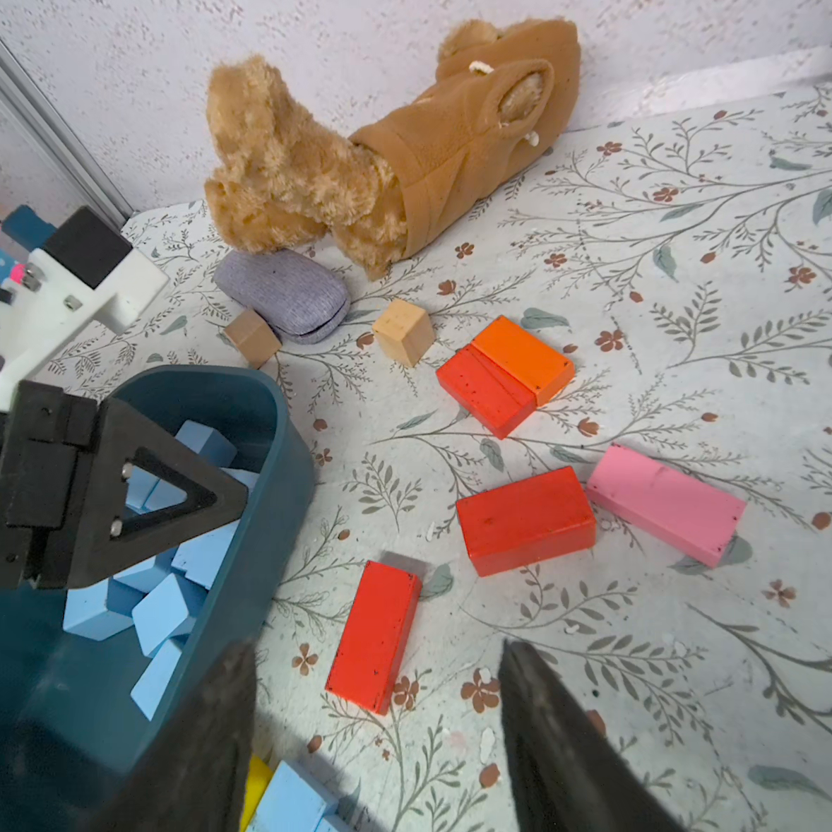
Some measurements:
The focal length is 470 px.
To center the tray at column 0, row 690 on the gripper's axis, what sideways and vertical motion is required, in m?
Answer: Left: 0.224 m, down: 0.179 m.
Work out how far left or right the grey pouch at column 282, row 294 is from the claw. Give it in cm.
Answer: Left: 7.8 cm.
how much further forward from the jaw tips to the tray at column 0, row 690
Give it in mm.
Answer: 114 mm.
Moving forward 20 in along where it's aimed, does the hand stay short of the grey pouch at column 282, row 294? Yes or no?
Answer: No.
